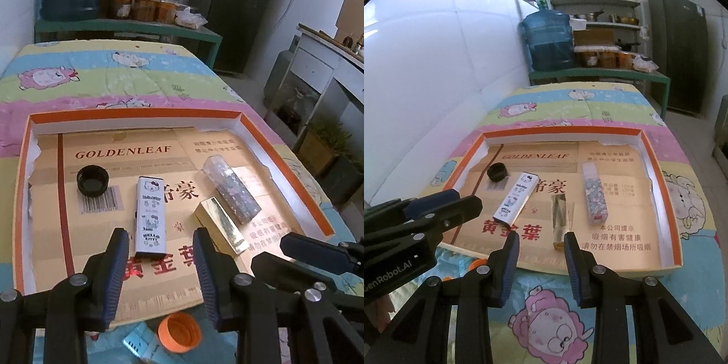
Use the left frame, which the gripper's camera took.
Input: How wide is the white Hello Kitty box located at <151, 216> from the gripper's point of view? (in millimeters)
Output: 26
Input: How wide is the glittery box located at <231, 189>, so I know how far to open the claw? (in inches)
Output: 1
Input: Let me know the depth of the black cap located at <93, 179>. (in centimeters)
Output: 22
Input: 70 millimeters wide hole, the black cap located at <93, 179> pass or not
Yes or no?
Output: Yes.
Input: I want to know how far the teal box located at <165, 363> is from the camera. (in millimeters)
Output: 123
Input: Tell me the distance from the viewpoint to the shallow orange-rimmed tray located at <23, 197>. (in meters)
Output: 0.18
